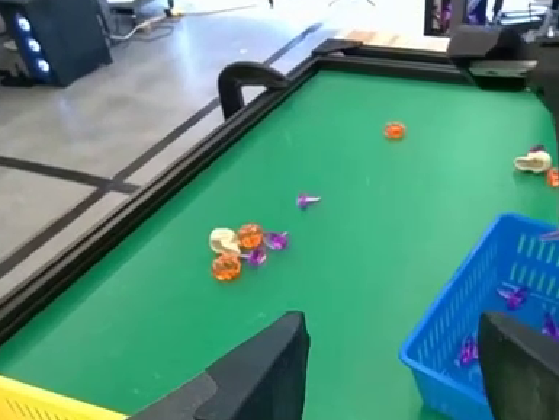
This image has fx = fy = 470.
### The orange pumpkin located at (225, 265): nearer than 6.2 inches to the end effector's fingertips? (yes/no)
No

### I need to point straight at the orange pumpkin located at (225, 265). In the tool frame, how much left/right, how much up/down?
4.4 inches left / 3.4 inches down

